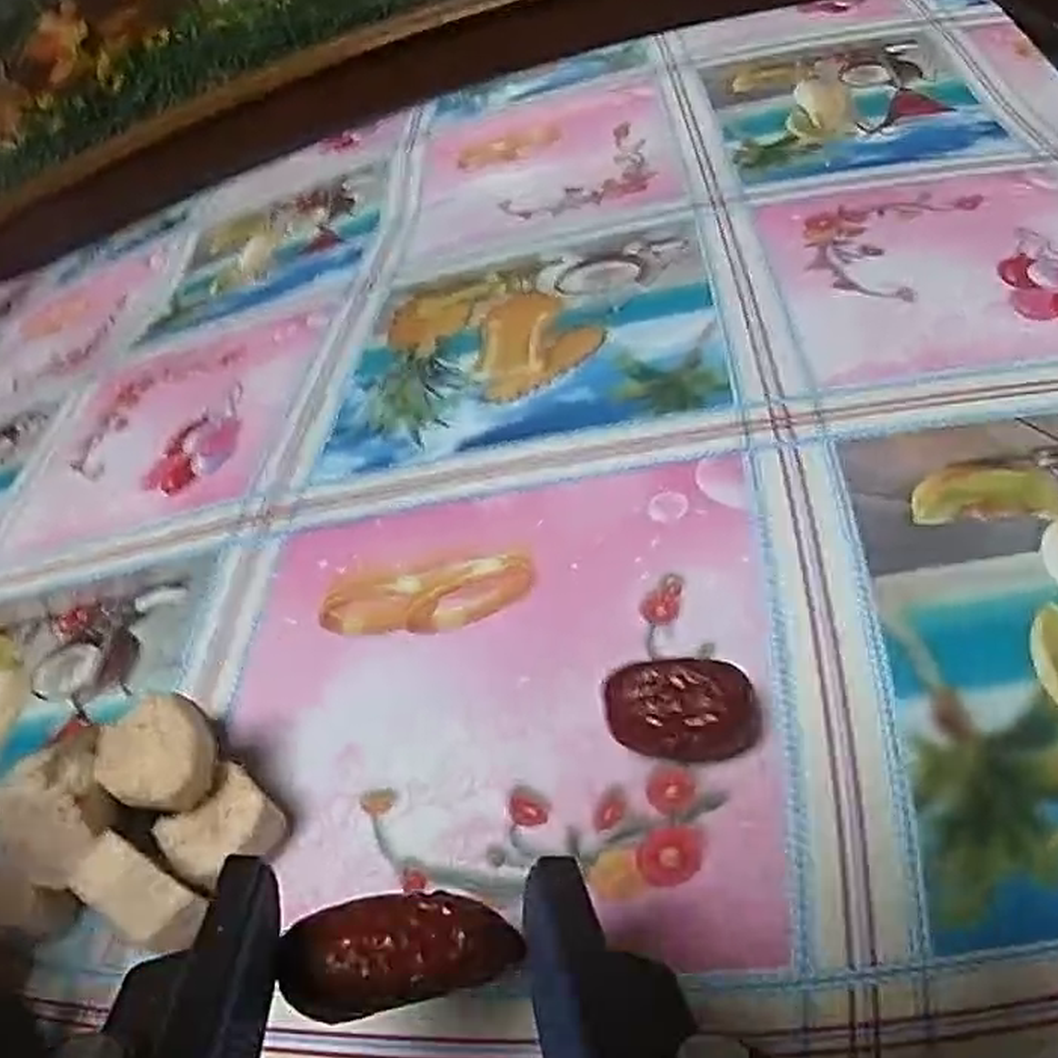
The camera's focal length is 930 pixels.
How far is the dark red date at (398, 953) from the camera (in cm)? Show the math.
True span ≈ 1.5 cm
Opposite edges: (383, 894), (412, 1004)
Apparent span = √((412 − 383)² + (1004 − 894)²) = 114 px
Depth = focal length × true span ÷ apparent span = 930 × 1.5 ÷ 114 = 12.2 cm
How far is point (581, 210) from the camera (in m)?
0.343
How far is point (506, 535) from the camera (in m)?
0.223
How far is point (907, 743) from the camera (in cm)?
14.6
